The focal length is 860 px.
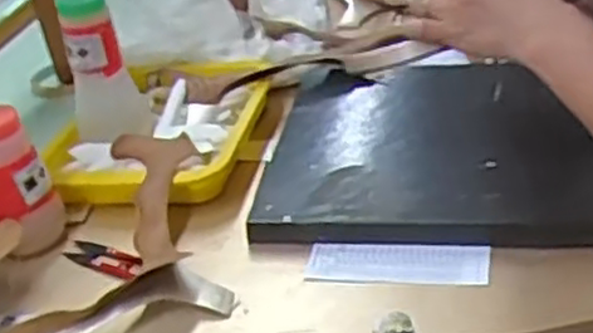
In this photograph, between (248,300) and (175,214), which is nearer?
(248,300)

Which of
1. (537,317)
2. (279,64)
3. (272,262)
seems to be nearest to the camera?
(537,317)

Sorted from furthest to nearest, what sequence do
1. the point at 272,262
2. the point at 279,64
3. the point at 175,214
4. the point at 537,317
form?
1. the point at 279,64
2. the point at 175,214
3. the point at 272,262
4. the point at 537,317

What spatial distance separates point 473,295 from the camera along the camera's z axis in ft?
2.104

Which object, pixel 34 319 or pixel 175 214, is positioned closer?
pixel 34 319

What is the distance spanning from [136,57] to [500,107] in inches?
17.54

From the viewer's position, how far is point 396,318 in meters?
0.587

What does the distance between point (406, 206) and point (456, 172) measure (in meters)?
0.064

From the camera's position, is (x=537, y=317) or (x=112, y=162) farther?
(x=112, y=162)

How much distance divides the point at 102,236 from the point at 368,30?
1.441 ft

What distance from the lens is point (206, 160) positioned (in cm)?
78.7

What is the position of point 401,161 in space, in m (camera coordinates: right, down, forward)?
(0.093, -0.004, 0.764)

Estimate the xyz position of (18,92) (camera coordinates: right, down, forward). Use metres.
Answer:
(-0.328, -0.088, 1.027)

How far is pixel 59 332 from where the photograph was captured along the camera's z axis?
63.3cm

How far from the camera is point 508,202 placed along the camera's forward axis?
69.3 cm

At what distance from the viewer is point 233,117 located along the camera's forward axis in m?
0.881

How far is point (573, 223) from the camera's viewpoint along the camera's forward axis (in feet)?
2.176

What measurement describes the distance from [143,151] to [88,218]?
0.254ft

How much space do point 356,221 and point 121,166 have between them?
9.20 inches

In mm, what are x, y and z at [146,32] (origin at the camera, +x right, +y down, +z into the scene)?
(-172, -154, 990)

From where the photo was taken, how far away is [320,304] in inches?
25.67

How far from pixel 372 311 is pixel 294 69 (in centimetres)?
36.1

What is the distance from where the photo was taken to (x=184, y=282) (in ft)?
2.187
